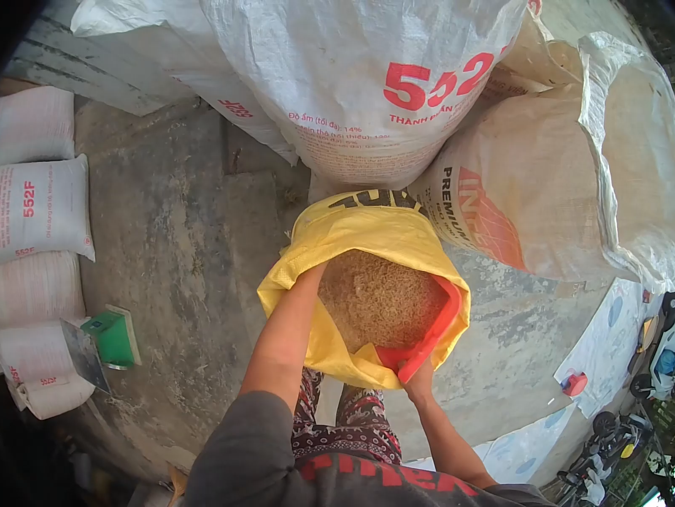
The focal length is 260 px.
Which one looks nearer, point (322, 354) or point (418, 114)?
point (418, 114)

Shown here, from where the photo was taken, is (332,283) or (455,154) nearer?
(455,154)

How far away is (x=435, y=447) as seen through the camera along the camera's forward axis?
33.3 centimetres

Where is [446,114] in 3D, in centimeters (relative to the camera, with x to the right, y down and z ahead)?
(14.2, -18.7, 28.8)

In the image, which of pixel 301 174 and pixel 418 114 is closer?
pixel 418 114

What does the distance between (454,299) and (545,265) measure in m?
0.17

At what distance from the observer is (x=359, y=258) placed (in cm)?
55.6

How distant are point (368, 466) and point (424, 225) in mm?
428

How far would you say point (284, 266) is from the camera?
0.40 metres

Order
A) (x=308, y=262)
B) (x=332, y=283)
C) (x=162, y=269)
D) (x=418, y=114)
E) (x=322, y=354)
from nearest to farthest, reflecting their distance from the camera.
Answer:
(x=418, y=114)
(x=308, y=262)
(x=322, y=354)
(x=332, y=283)
(x=162, y=269)

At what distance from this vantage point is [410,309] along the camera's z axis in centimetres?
51.3

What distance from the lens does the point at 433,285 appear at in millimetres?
505

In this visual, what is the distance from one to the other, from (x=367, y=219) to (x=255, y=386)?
32.6 centimetres

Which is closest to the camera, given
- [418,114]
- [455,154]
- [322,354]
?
[418,114]

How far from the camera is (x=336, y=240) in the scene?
39.8 centimetres

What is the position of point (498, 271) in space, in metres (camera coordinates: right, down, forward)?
(0.805, 0.086, 1.113)

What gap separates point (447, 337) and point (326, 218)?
1.249 ft

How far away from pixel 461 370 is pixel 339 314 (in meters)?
1.06

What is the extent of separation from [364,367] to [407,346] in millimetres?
159

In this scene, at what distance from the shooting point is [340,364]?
405mm

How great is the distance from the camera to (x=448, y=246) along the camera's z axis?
110.0 cm

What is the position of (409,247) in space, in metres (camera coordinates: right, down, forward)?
(0.118, -0.010, 0.414)

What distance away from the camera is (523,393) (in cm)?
126.9
